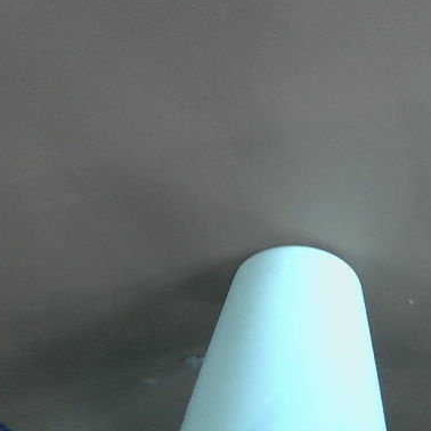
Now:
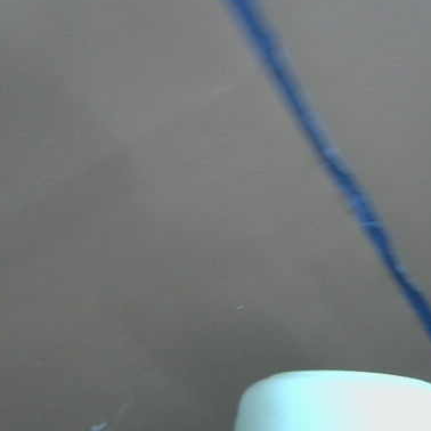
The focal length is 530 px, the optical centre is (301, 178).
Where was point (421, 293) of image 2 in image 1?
out of view
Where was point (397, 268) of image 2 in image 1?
out of view
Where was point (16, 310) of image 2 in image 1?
[166, 236]
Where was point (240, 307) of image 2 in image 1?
[411, 302]
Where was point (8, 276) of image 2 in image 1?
[176, 201]
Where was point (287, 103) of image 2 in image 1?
out of view
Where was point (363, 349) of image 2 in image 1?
out of view
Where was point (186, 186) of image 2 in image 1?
out of view
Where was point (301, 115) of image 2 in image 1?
out of view
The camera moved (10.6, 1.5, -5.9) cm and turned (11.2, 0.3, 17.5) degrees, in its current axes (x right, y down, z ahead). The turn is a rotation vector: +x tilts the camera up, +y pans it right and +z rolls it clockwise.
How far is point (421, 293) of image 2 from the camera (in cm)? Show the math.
In image 1: out of view, so can't triangulate
Estimated depth: about 30.2 cm
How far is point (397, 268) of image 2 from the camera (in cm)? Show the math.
In image 1: out of view, so can't triangulate
Estimated depth: about 29.1 cm
